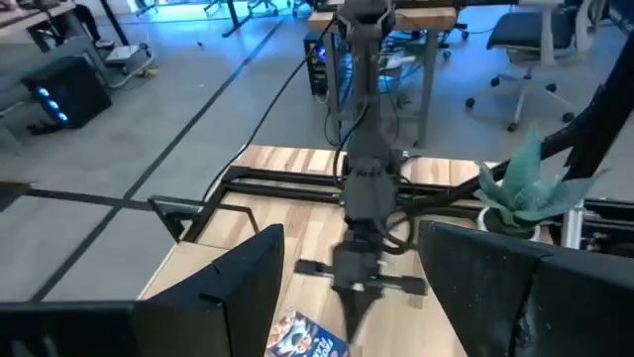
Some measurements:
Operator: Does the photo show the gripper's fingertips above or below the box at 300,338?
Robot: Above
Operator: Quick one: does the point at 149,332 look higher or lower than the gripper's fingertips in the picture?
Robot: Lower
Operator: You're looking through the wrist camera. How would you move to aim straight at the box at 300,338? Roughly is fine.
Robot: Left by 4 centimeters / down by 34 centimeters
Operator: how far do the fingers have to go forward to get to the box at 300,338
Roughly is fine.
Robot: ~29 centimeters
